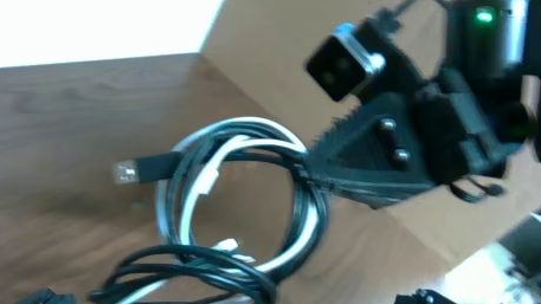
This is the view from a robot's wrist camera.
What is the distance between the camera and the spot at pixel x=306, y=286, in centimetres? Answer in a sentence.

From where the picture was taken, the spot at pixel x=306, y=286 is about 57.4 cm away.

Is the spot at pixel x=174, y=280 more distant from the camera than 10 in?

Yep

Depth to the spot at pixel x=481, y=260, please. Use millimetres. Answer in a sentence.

In this image, the depth of the spot at pixel x=481, y=260 is roughly 3649 mm.

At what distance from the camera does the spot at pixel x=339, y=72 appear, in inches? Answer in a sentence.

In camera coordinates, the spot at pixel x=339, y=72 has a depth of 11.2 in.

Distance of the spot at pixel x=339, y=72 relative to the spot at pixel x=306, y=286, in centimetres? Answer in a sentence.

As the crow flies, the spot at pixel x=306, y=286 to the spot at pixel x=339, y=72 is 39.0 cm.

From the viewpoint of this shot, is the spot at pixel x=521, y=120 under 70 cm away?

Yep

